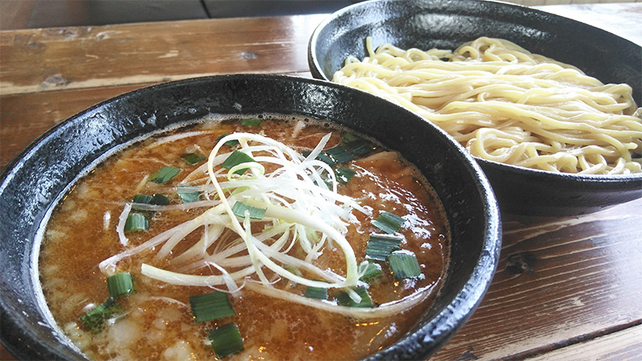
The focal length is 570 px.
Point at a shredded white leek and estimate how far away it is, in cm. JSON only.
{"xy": [266, 236], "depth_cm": 19.5}
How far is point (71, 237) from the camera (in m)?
0.21
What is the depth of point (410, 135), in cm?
23.4
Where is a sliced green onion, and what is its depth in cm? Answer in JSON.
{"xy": [211, 306], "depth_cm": 18.0}
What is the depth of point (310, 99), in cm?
25.8
